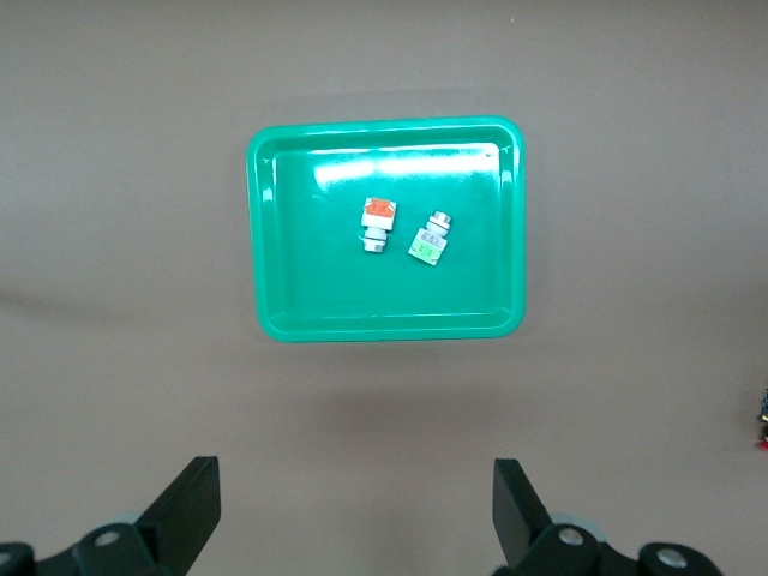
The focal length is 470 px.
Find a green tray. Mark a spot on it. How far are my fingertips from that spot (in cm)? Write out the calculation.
Where the fingertips would meet: pixel (358, 469), depth ≈ 16.4 cm
Green tray: pixel (324, 291), depth ≈ 60.1 cm
Ahead = object depth - fingertip depth = 60.1 - 16.4 = 43.7 cm
Right of the fingertips ≈ -7.1 cm
Down from the fingertips ≈ -6.5 cm
Distance = sqrt(ahead^2 + right^2 + down^2) = sqrt(43.7^2 + (-7.1)^2 + (-6.5)^2) = 44.7 cm
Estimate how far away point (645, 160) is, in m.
0.557
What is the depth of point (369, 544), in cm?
64.1
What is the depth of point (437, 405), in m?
0.611
